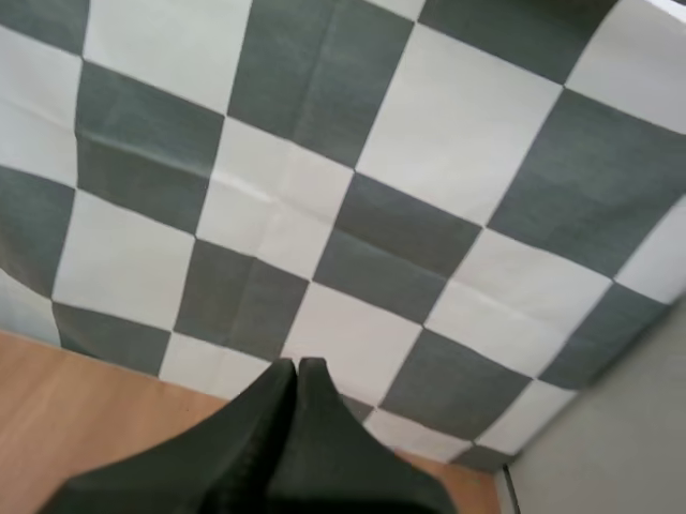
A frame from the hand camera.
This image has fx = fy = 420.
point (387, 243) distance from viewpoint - 49 cm
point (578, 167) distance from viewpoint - 42 cm
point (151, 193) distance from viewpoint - 49 cm
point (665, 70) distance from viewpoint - 37 cm
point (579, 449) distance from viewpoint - 53 cm
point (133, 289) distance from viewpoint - 55 cm
